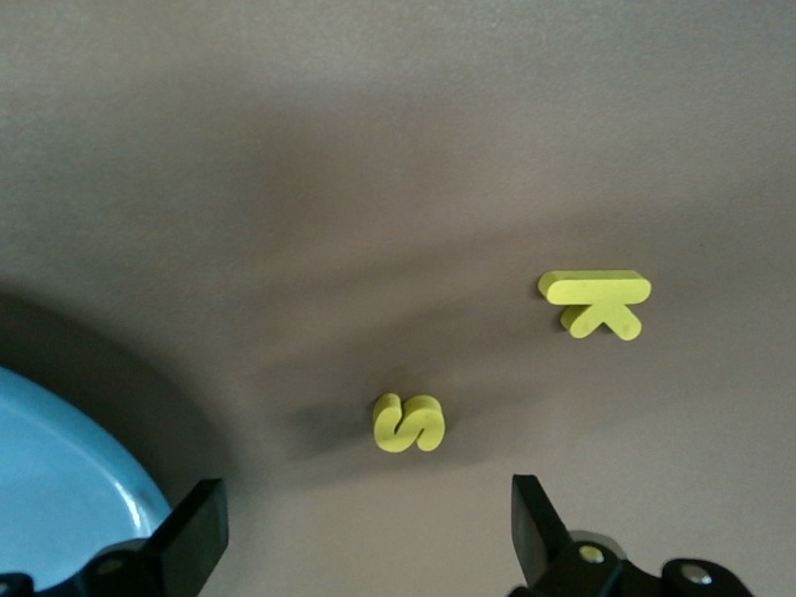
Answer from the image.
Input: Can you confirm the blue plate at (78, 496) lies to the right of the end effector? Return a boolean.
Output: False
